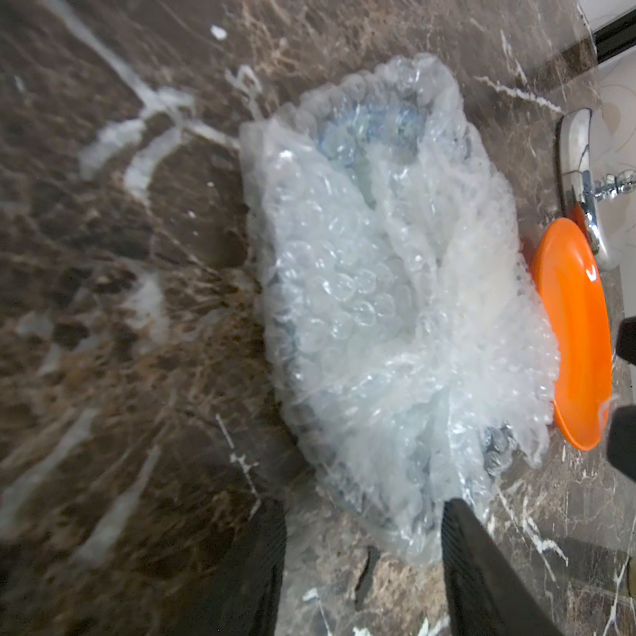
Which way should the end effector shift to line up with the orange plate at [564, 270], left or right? right
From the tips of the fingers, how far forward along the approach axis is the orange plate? 19.1 cm
